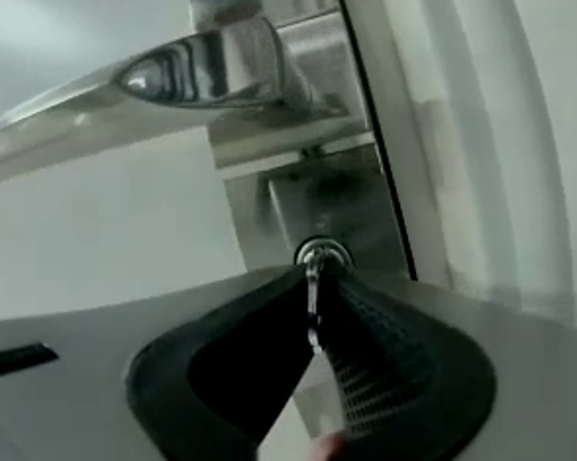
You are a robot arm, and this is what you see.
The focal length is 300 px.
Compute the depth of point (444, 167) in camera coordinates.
~9.4 centimetres.

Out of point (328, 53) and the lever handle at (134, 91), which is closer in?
The lever handle at (134, 91).

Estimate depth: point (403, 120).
~10.4 centimetres.

